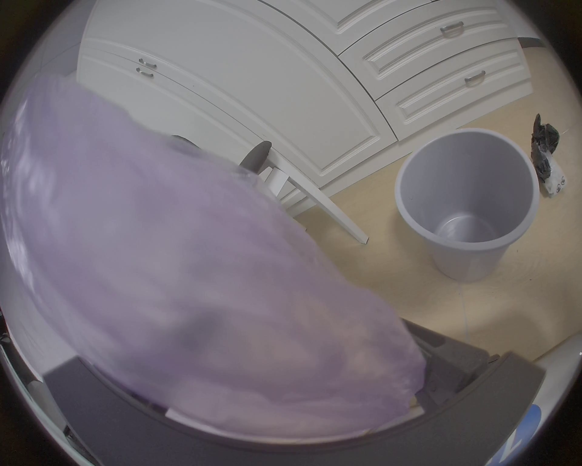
The camera sees point [410, 236] at a depth of 388 millimeters.
In the real scene, point [251, 99] and point [322, 145] are separated by 317 millimeters, point to point.
From the viewpoint of this photo, point [282, 113] is 476 millimeters away.
Seen from the camera, point [418, 251] lies at a depth of 350 millimeters.
Seen from the camera, point [251, 99] lies at a depth of 439 millimeters.
Relative to the camera, point [322, 145] sits at a depth of 562 millimeters.
The distance between the lens and point [387, 145] is 494 millimeters.
The distance between the lens and point [337, 225] is 654 millimeters.
